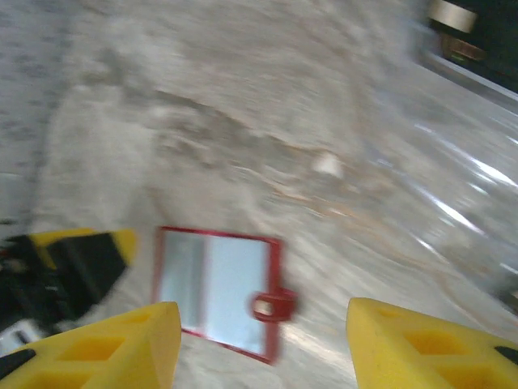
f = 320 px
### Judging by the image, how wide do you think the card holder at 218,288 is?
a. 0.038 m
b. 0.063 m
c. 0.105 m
c.

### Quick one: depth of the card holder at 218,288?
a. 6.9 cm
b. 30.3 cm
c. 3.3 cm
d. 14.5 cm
b.

